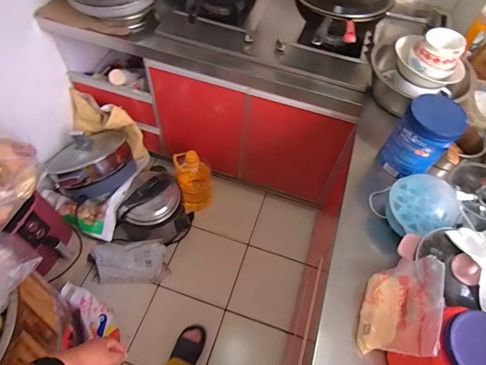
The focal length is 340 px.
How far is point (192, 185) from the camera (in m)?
1.397
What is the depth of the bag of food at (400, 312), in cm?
60.8
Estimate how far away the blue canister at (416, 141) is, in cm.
80.1
